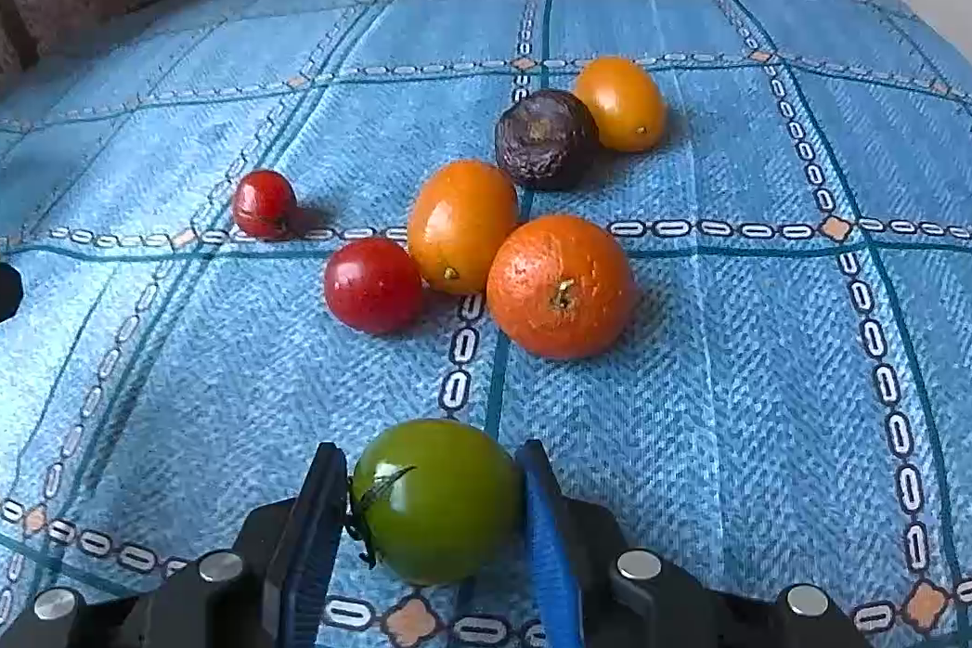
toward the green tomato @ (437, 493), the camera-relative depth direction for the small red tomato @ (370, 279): closer
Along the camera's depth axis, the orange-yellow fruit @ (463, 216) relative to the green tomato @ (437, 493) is farther.
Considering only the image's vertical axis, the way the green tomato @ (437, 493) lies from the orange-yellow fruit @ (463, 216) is down.
